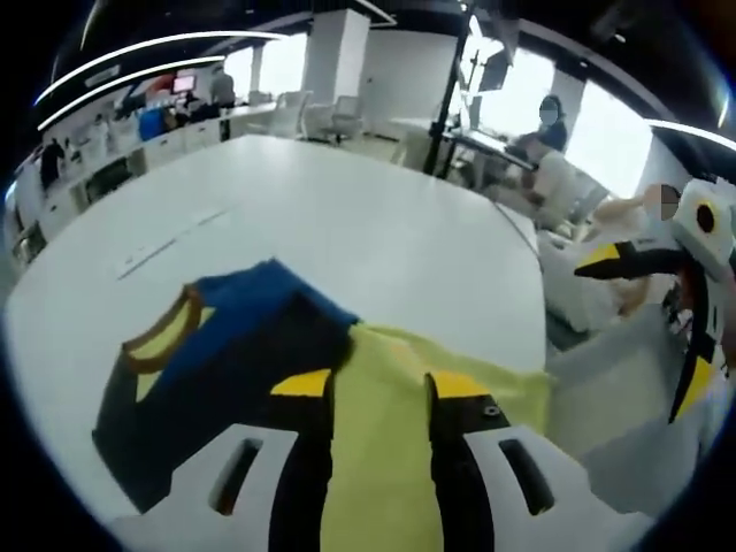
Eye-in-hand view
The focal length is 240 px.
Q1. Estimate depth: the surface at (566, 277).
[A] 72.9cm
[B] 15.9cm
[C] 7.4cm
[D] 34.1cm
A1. [A]

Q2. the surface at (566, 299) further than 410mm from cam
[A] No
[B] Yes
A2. [B]

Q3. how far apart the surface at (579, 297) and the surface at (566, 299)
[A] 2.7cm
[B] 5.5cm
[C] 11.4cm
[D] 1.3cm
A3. [B]

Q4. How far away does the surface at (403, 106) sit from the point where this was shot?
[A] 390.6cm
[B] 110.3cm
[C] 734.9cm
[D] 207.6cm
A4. [A]

